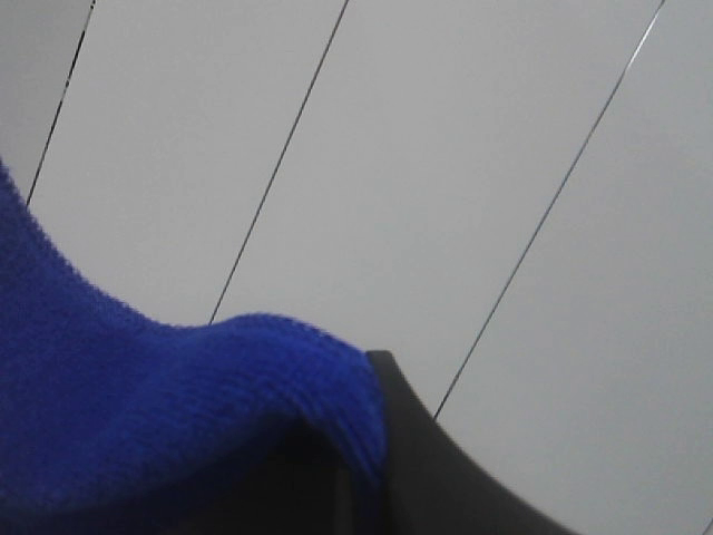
[INFO] range to the point at x=399, y=110: 0.720 m
[INFO] the point at x=563, y=397 z-depth: 0.759 m
[INFO] closer one (the point at x=195, y=310, the point at x=655, y=165): the point at x=655, y=165
[INFO] the point at x=365, y=44–the point at x=655, y=165 distance: 0.392 m
[INFO] the point at x=563, y=397 to the point at x=195, y=310 dist: 0.525 m
[INFO] viewer distance to the point at x=496, y=213: 0.728 m
